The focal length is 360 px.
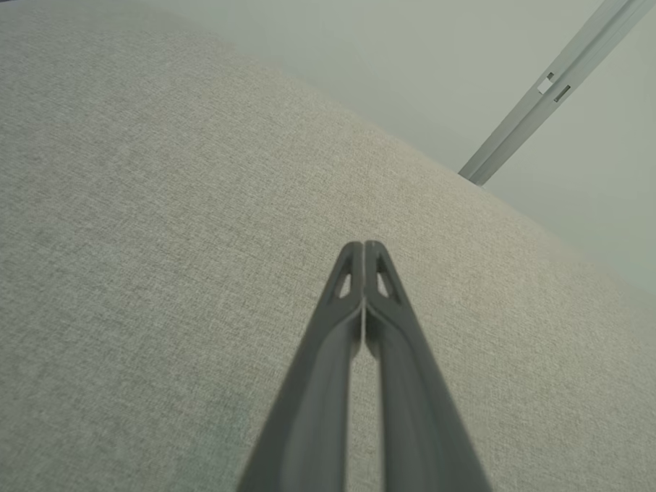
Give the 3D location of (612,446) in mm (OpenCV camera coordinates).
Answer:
(192, 136, 221)

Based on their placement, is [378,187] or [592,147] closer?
[378,187]

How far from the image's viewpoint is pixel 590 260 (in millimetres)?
419

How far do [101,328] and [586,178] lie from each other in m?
0.815

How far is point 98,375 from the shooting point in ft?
0.447

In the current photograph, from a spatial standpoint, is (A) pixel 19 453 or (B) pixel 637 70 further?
(B) pixel 637 70

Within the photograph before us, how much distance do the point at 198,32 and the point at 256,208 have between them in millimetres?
226

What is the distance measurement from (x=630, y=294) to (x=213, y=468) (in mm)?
502

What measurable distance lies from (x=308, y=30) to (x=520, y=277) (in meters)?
0.534

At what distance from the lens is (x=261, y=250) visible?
20.0cm

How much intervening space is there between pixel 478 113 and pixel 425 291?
52.5 cm

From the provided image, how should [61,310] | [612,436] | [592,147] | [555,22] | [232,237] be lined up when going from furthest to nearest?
1. [592,147]
2. [555,22]
3. [612,436]
4. [232,237]
5. [61,310]

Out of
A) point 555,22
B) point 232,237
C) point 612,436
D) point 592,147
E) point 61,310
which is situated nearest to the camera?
point 61,310

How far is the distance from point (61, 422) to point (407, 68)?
65.0 cm

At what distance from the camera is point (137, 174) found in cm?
19.7

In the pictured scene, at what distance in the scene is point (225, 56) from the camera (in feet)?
1.073

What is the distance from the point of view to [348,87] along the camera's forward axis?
2.118 feet

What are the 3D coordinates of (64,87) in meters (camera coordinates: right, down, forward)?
(-0.160, -0.097, 0.217)

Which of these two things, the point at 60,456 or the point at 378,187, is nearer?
the point at 60,456

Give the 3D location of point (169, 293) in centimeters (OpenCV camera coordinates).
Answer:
(-7.1, 2.2, 16.5)

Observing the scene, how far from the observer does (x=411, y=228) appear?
27.5 centimetres

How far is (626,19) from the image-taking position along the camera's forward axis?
47.8 centimetres

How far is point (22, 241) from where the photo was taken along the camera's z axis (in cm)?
15.2
